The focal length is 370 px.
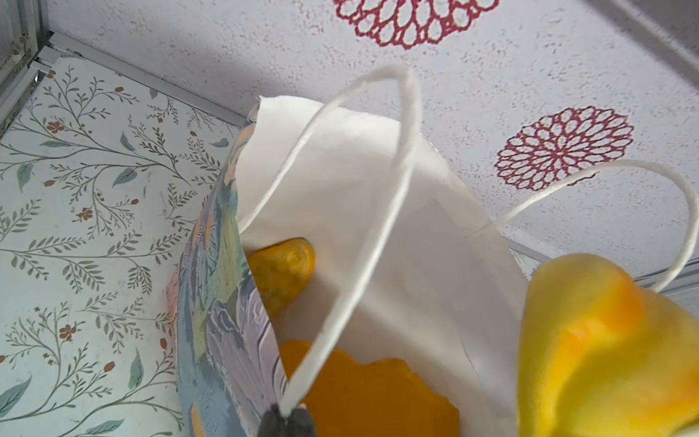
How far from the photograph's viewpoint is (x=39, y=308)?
290mm

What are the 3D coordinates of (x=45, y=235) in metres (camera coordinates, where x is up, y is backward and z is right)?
(-0.015, -0.316, -0.296)

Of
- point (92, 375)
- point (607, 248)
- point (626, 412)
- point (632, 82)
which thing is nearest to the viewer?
point (626, 412)

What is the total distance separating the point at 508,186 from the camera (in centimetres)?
68.7

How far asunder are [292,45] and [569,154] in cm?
44.6

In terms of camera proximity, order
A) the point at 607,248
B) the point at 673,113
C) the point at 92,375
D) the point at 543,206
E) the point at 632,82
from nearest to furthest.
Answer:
the point at 92,375 → the point at 632,82 → the point at 673,113 → the point at 543,206 → the point at 607,248

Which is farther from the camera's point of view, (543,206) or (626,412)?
(543,206)

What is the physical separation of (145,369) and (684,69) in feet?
2.235

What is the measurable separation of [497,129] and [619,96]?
13.9 centimetres

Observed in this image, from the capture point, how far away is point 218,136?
479mm

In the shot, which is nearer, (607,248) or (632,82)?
(632,82)

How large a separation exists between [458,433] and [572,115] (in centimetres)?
46.9

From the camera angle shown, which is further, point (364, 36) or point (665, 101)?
point (665, 101)

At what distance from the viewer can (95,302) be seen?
318 millimetres

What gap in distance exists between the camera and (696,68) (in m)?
0.512

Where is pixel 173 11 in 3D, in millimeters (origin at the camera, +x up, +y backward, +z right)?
(237, -421, -216)

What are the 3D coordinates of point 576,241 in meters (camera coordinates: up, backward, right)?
(-0.043, -0.811, 0.433)

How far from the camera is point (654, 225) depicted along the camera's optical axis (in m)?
0.763

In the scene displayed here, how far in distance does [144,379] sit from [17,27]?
425mm

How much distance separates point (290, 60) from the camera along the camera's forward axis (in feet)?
1.573

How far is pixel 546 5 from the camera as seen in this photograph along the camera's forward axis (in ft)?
1.456

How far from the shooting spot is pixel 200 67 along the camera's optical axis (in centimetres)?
48.0

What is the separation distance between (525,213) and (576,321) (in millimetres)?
667
